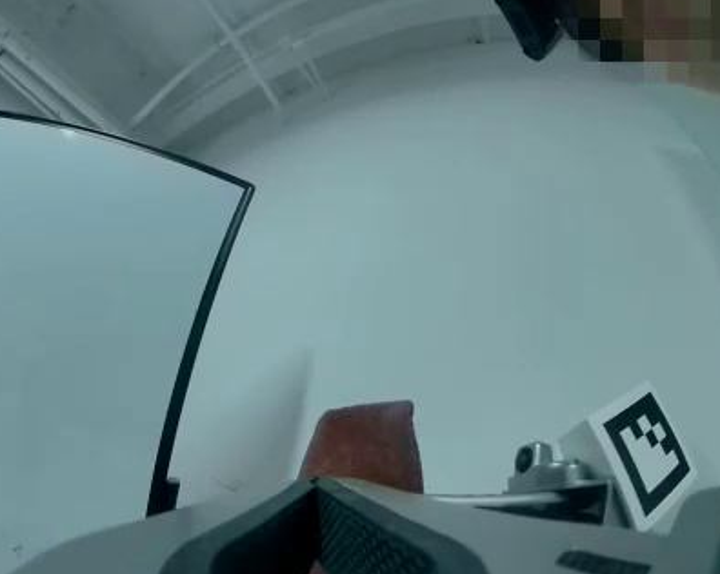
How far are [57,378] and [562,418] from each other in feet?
3.052

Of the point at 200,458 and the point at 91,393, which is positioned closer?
the point at 91,393

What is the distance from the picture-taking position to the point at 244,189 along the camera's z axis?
57.0 centimetres

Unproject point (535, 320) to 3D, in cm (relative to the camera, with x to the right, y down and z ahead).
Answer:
(42.3, 6.5, 62.2)

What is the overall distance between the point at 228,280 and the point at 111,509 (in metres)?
0.924

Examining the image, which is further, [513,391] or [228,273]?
[228,273]

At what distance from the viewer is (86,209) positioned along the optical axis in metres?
0.360

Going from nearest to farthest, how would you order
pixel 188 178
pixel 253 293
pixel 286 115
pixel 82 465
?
pixel 82 465 → pixel 188 178 → pixel 253 293 → pixel 286 115

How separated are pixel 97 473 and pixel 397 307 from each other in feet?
2.408

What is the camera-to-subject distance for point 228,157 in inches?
68.18

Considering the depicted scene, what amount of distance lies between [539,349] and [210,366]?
0.988m

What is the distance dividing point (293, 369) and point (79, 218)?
0.628 meters

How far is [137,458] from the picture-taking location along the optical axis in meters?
0.263

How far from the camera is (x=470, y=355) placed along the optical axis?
62.3 centimetres

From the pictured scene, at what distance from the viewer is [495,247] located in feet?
2.494

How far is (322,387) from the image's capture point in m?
0.680

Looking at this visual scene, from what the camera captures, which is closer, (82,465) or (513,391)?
(82,465)

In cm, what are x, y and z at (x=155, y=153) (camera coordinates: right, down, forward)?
(-41.9, -31.3, 48.2)

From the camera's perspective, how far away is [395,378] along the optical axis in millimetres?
642

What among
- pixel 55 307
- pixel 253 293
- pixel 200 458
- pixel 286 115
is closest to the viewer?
pixel 55 307

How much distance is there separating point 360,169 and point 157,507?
4.027ft

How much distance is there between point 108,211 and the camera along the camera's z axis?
1.261ft

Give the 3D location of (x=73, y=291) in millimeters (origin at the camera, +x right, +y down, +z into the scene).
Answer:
(-455, -18, 304)
